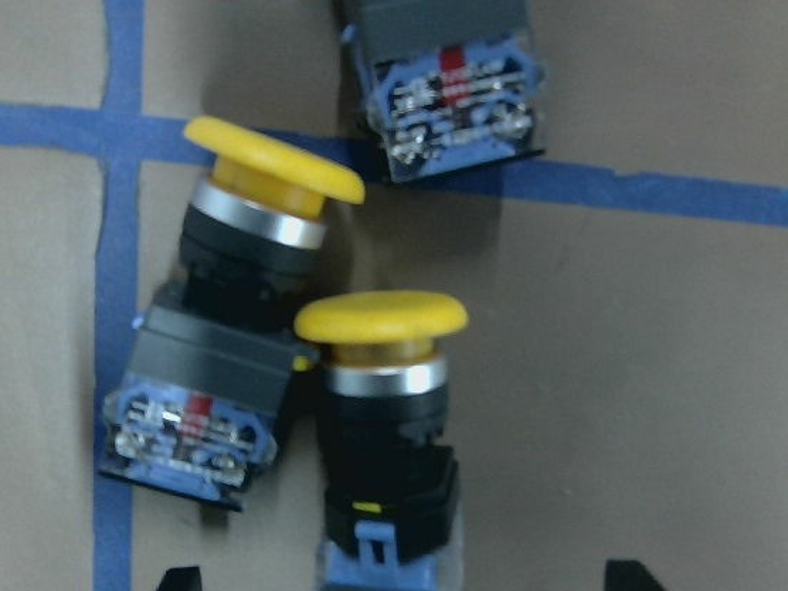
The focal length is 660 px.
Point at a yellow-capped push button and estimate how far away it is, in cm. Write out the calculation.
Location: (262, 169)
Edges: (260, 201), (283, 142)
Size in the image = √((283 - 260)² + (201 - 142)²) = 63 px
Actual size ≈ 1.2 cm
Depth = focal length · actual size / size in the image = 660 · 1.2 / 63 = 12.6 cm
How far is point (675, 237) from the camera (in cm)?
17.2
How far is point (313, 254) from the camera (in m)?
0.139
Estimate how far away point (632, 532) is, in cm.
19.2
